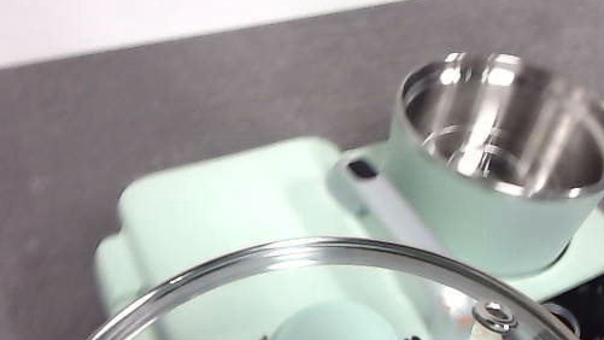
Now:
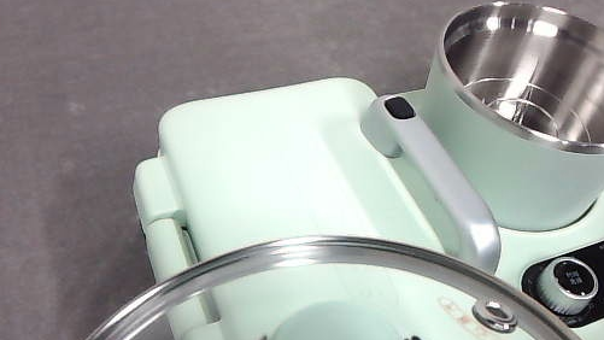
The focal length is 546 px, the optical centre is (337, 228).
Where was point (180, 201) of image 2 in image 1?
[143, 278]
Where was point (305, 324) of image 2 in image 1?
moved
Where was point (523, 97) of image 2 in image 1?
[488, 142]
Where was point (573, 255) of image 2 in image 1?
[551, 300]
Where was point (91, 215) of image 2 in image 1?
[55, 296]
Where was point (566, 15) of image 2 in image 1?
[519, 62]
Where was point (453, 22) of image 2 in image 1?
[409, 80]
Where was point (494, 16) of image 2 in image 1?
[448, 70]
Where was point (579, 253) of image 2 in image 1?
[557, 299]
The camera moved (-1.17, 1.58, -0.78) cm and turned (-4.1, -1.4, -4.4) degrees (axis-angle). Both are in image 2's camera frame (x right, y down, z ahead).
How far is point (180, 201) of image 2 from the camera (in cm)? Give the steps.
Same point in image 1: (143, 278)
Lens distortion: small
Corrected for the turn = (143, 278) rotated by (4.1, 1.4, 4.4) degrees = (157, 224)
Disparity in x = 157 - 180 = -23 px
Pixels from centre = 157 - 337 = -180 px
Depth = (focal length · move right - pixels from centre · move ahead) / disparity = (546 · (-1.17) - (-180) · (-0.78)) / (-23) = (-638.82 - 140.4) / (-23) = -779.22 / (-23) = 33.9 cm
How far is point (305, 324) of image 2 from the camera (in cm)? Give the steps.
Same point in image 1: it moved, so can't triangulate
Depth by eye ≈ 11.3 cm
